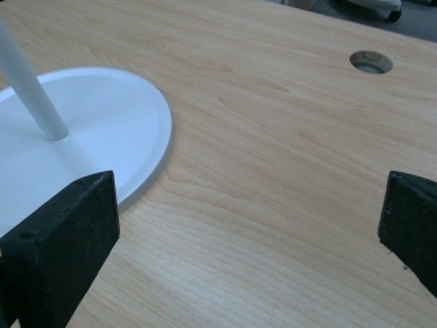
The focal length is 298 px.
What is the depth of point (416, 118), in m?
0.294
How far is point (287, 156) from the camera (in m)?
0.266
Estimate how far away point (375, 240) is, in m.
0.215
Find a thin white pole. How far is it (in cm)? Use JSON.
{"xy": [10, 67], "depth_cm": 20.9}
